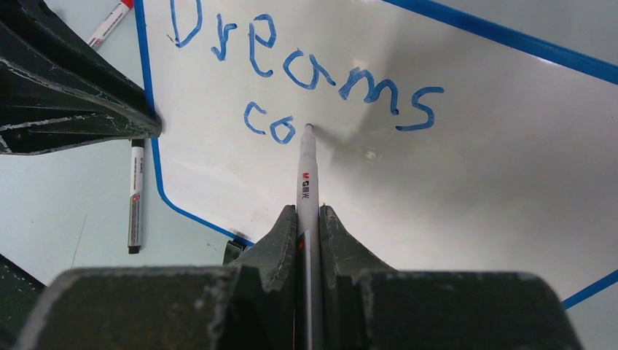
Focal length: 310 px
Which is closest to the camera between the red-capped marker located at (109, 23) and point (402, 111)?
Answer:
Point (402, 111) is nearer.
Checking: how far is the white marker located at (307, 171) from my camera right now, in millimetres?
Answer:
It's about 153 millimetres away.
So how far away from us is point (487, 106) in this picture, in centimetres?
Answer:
Its depth is about 14.2 centimetres.
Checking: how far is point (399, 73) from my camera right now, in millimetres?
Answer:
It's roughly 147 millimetres from the lens.
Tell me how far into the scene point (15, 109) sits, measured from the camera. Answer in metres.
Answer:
About 0.171 metres.
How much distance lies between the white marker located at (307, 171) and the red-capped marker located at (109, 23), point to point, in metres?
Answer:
Roughly 0.314 metres in a straight line.
